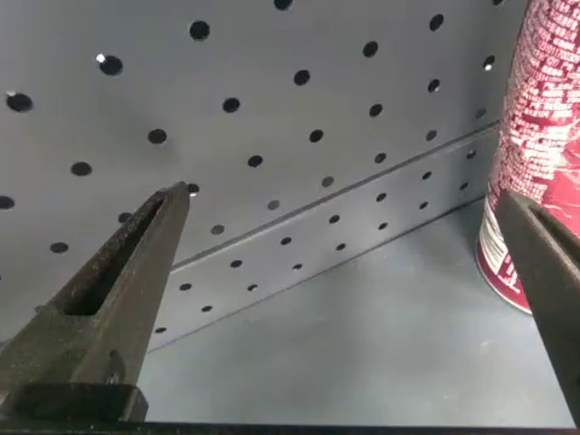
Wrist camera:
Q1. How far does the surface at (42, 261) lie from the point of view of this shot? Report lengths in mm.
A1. Approximately 142 millimetres.

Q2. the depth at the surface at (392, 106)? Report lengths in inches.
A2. Approximately 5.9 inches.

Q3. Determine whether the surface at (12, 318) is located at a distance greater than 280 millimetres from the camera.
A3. No.

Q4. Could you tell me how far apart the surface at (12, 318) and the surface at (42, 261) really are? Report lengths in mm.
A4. Approximately 33 millimetres.

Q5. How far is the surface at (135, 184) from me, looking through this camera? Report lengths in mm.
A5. Approximately 134 millimetres.

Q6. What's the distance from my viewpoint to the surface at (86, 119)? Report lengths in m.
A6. Approximately 0.113 metres.

